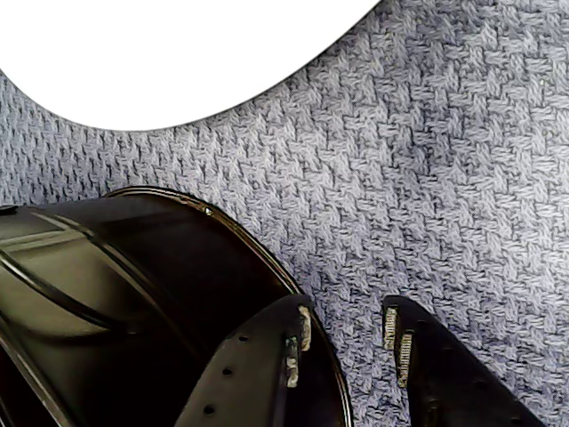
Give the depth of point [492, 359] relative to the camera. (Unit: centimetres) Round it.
13 cm

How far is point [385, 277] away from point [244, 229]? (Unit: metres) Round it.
0.05 m

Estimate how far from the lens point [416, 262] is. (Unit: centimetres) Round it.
13 cm

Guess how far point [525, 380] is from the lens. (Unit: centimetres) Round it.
12 cm

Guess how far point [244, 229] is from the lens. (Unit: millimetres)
161 mm

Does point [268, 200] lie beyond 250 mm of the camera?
No

